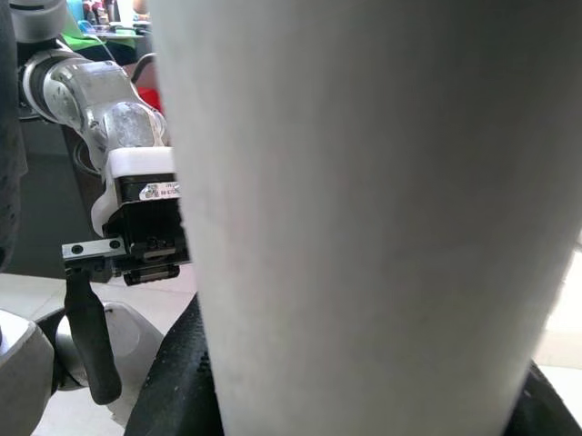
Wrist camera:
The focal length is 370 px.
**The leg at (364,228) — depth (cm)? Round it. Number only.**
5

**The spot at (59,68) — depth (cm)? Round it. Number only.**
29

**The spot at (185,361) — depth (cm)? Round it. Number only.**
7

**The spot at (324,123) — depth (cm)? Round it. Number only.**
5

**The spot at (70,311) — depth (cm)? Round it. Number only.**
19

**The spot at (126,227) — depth (cm)? Round it. Number only.**
18

**What's the depth of the spot at (75,58) in this frame (cm)? Round it. Number only.**
31

